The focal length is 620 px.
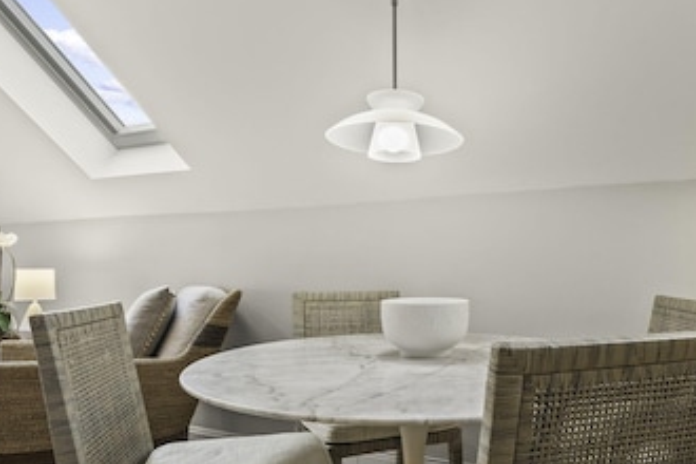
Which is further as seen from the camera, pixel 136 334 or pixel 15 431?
pixel 136 334

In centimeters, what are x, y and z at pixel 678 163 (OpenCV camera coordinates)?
(111, -23, 195)

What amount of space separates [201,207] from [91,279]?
39.6 inches

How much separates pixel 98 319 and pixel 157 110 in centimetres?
160

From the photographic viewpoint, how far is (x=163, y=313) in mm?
2835

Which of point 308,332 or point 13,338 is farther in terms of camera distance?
point 13,338

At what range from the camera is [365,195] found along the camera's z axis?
271 cm

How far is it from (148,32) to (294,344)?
4.54ft

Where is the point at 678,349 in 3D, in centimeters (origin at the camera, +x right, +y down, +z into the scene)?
(46, 16, 79)

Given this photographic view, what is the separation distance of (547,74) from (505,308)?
0.88m

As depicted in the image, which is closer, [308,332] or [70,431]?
[70,431]

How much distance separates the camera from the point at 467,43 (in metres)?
2.01

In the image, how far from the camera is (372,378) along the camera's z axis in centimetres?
129

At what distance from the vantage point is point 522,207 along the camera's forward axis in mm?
2322

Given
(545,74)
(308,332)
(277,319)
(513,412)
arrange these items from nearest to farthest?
(513,412)
(545,74)
(308,332)
(277,319)

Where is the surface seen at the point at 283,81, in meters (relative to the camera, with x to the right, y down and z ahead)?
(-0.22, -0.56, 2.44)

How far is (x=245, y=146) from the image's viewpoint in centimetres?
281

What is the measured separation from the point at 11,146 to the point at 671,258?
332 centimetres

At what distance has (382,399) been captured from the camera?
109 centimetres

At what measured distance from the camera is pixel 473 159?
2.33m

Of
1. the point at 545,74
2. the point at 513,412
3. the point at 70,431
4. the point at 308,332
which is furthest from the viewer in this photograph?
the point at 308,332

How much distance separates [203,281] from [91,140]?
38.2 inches

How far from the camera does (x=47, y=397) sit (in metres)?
1.21
